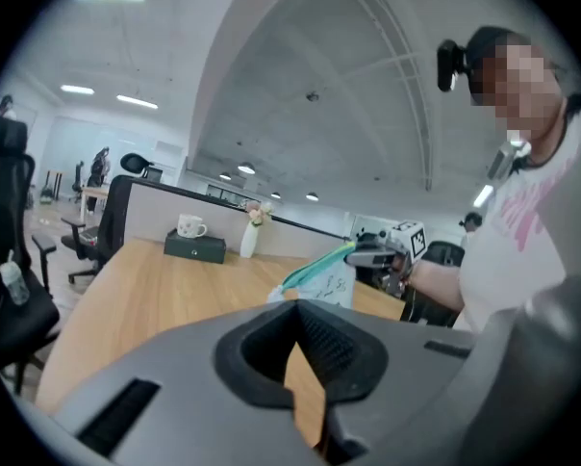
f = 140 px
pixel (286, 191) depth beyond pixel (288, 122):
369 cm
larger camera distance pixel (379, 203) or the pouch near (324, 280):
pixel (379, 203)
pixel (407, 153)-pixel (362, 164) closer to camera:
pixel (407, 153)
